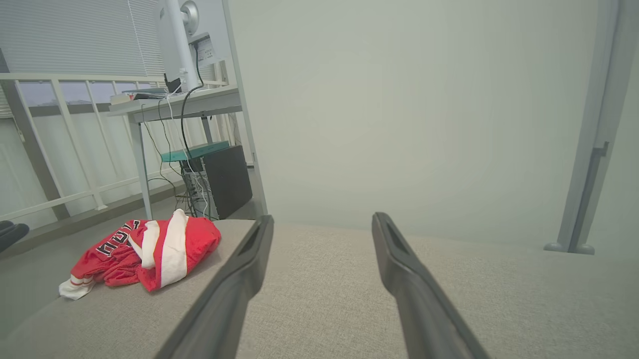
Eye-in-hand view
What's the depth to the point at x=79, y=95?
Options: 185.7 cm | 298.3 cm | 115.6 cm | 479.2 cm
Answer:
185.7 cm
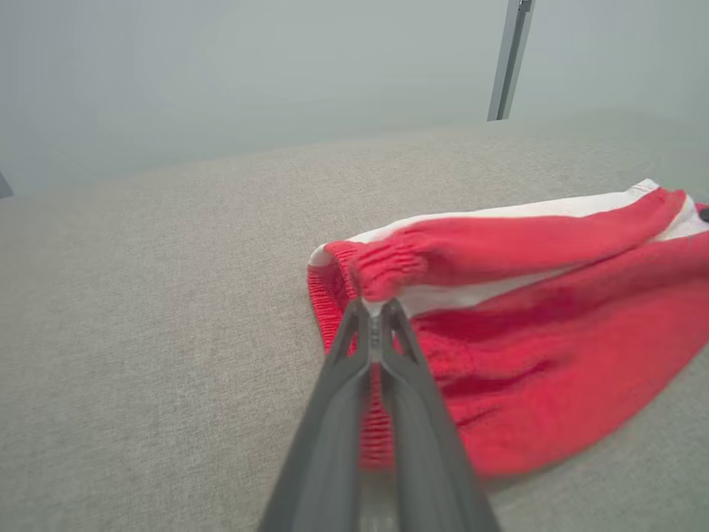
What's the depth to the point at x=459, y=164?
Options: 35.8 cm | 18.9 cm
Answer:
35.8 cm
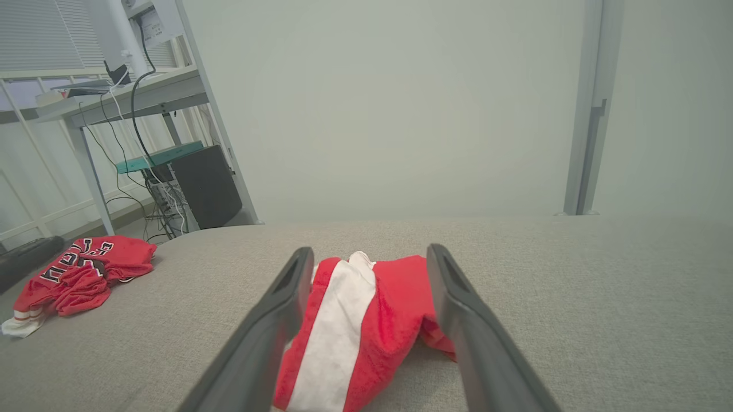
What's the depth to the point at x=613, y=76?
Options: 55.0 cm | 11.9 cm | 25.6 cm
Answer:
55.0 cm
